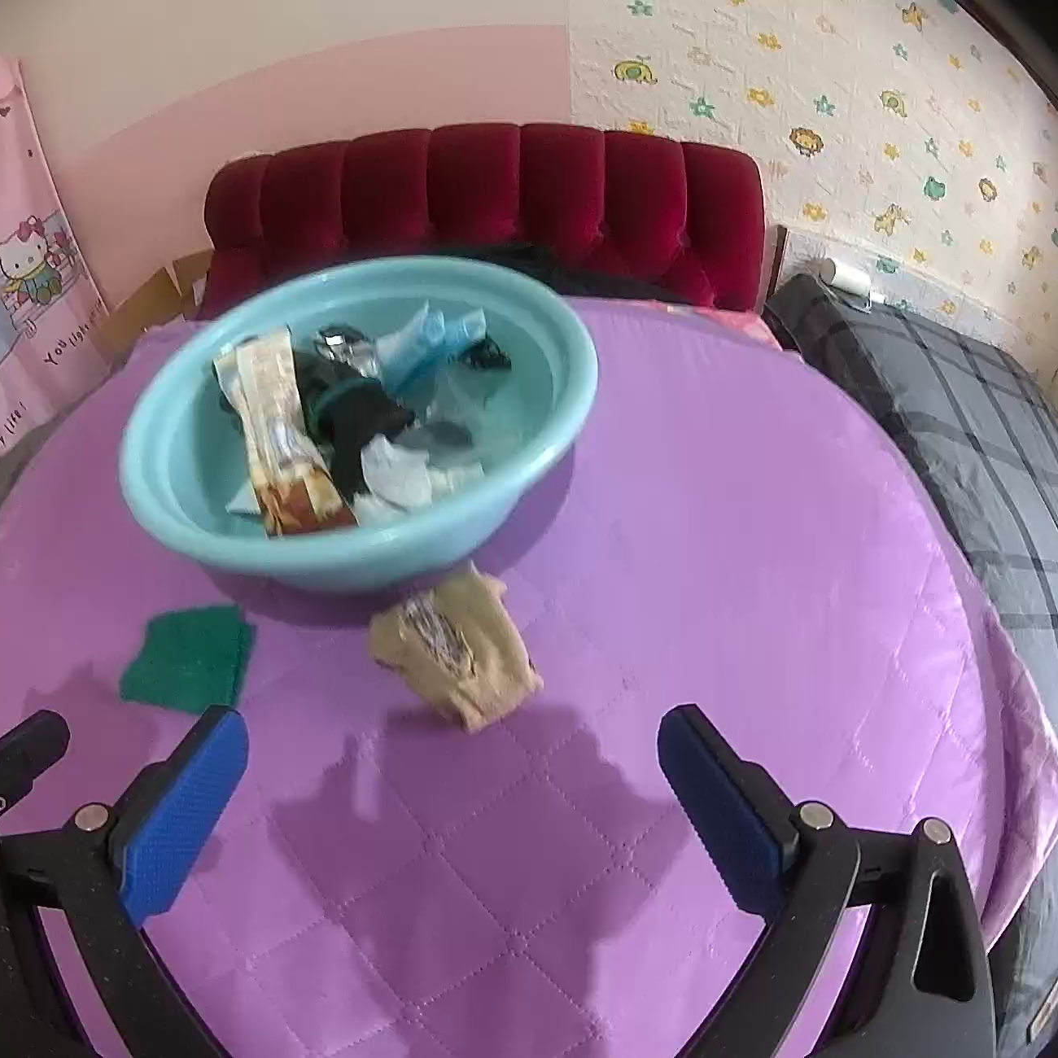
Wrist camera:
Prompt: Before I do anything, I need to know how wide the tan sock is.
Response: 0.054 m

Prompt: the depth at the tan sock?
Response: 0.217 m

